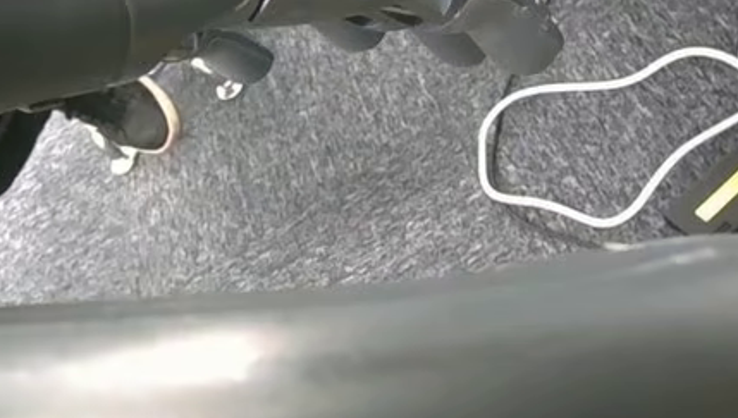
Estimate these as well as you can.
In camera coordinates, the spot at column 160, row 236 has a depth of 88.3 cm.
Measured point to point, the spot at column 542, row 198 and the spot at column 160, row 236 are 46.4 cm apart.
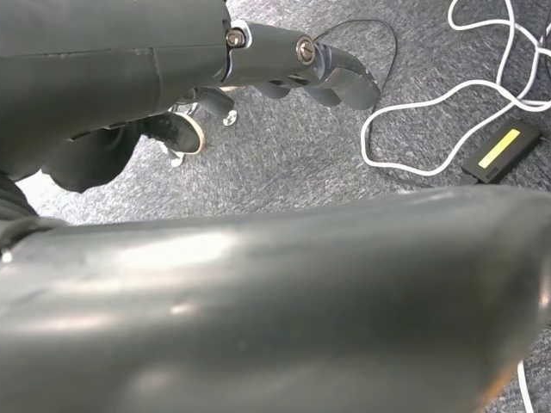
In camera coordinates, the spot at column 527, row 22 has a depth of 57.9 cm.
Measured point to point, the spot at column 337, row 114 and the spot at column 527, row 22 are 33.3 cm apart.
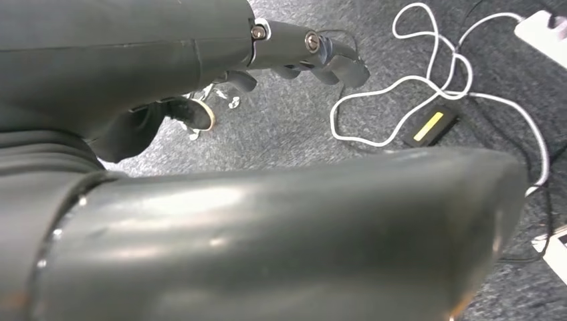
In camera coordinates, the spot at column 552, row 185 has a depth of 43.4 cm.
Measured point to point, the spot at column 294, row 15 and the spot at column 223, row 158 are 51.5 cm apart.
